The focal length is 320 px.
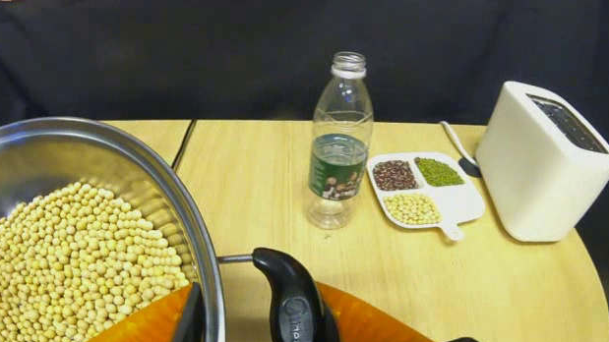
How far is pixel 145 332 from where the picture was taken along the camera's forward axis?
0.083 metres

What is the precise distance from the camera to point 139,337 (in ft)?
0.260

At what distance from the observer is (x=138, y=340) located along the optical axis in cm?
7.8

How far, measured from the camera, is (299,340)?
0.095 metres

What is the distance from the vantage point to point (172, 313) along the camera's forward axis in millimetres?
98
